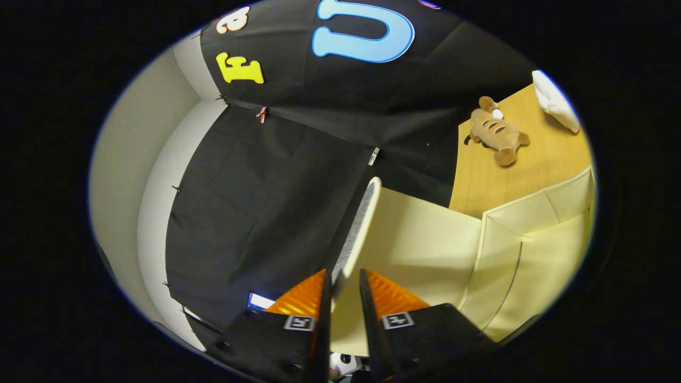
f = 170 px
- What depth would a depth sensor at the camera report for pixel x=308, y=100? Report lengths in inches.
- 29.2 inches
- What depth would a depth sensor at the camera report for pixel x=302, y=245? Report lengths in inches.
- 30.4 inches
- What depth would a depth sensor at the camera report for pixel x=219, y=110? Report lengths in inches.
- 35.2 inches
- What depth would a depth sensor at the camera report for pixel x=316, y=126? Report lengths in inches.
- 34.6 inches
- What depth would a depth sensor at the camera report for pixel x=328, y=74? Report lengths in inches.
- 20.7 inches
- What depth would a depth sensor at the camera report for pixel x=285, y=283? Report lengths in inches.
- 28.7 inches
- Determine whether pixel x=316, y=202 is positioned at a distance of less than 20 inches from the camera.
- no
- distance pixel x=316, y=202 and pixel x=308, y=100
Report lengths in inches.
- 23.4 inches
